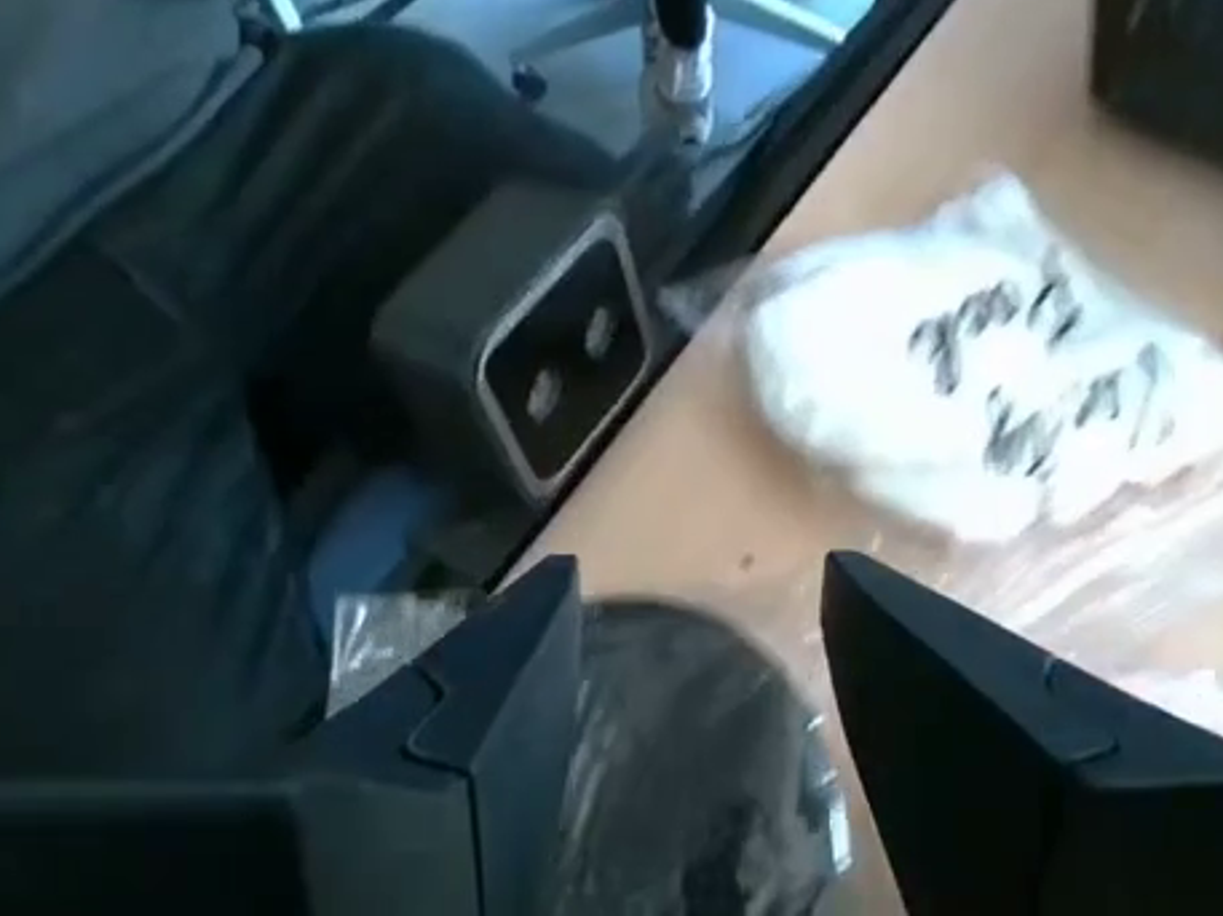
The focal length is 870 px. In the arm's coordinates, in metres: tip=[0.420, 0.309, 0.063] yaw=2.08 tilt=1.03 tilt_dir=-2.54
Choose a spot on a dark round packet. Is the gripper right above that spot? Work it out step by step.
Dark round packet: pixel (681, 753)
Spot straight below the gripper: (740, 730)
Error right in the image ~ -0.010 m
Error up in the image ~ -0.004 m
Image right, in the arm's axes = (cos(yaw), sin(yaw)) = (cos(2.08), sin(2.08)) = (-0.487, 0.873)
Image up, in the arm's axes = (-sin(yaw), cos(yaw)) = (-0.873, -0.487)
Move = error right * image right + error up * image up = -0.010 * (-0.487, 0.873) + (-0.004) * (-0.873, -0.487) = (0.008, -0.007) m
Target = tip + move = (0.420, 0.309) + (0.008, -0.007) = (0.428, 0.302) m
Length of the move = sqrt(0.008**2 + (-0.007)**2) = 0.011 m
Lined up (within 0.02 m)? 0.011 < 0.02, so yes
